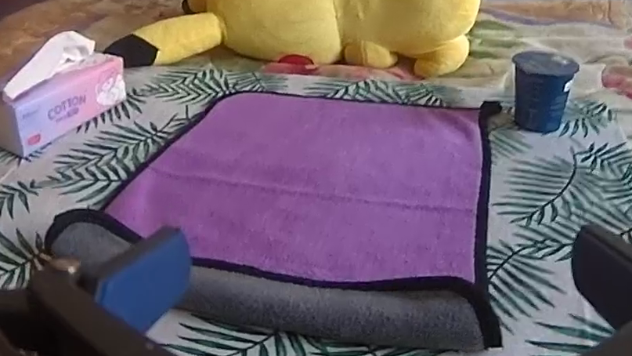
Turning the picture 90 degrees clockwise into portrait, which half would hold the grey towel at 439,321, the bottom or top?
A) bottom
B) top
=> A)
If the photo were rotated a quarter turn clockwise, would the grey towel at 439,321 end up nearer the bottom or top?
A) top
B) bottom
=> B)
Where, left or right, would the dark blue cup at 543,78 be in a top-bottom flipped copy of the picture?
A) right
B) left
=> A)
